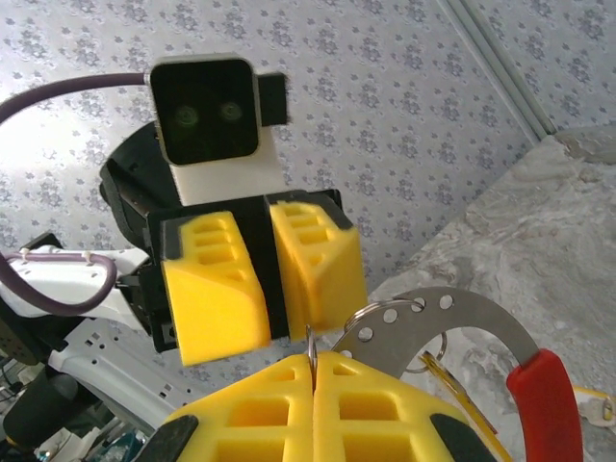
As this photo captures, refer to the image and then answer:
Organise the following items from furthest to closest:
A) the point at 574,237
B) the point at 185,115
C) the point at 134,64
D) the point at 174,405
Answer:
1. the point at 134,64
2. the point at 574,237
3. the point at 174,405
4. the point at 185,115

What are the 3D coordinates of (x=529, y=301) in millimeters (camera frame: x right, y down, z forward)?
(270, 86, 456)

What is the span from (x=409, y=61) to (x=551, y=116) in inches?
12.23

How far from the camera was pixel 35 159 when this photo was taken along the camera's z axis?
678 mm

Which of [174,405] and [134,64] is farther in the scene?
[134,64]

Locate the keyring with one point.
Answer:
(452, 313)

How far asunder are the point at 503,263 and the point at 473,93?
0.401 meters

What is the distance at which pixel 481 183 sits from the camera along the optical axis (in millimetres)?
806

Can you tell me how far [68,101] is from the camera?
2.196 feet

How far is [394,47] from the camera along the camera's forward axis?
2.398 feet

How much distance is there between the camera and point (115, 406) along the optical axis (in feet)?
1.442

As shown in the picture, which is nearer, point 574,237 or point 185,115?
point 185,115

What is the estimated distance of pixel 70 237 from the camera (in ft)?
2.332

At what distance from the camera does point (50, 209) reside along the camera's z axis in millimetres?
697

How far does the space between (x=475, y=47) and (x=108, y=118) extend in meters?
0.721

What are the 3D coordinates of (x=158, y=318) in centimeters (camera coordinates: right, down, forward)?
(-7.0, 4.0, 17.4)

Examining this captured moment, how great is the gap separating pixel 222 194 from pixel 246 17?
63.6cm

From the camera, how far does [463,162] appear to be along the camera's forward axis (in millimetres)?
792
